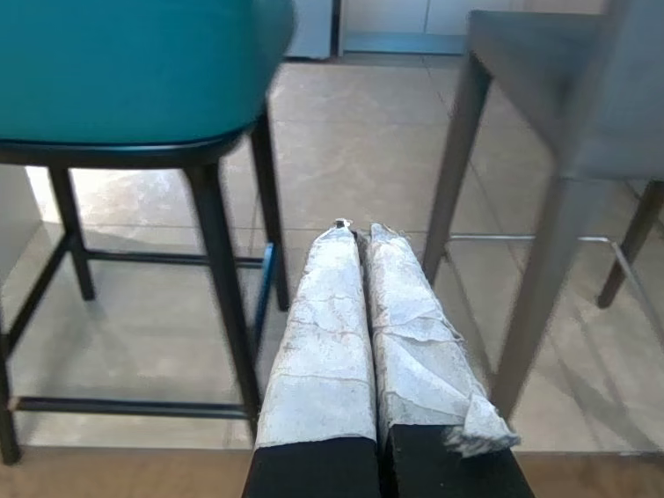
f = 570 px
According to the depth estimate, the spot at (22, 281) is one hundred sixteen centimetres from the camera.
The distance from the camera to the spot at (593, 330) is one hundred fourteen centimetres.
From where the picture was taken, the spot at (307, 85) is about two hundred seven centimetres away.
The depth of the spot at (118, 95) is forty-seven centimetres.
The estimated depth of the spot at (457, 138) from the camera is ninety-three centimetres.
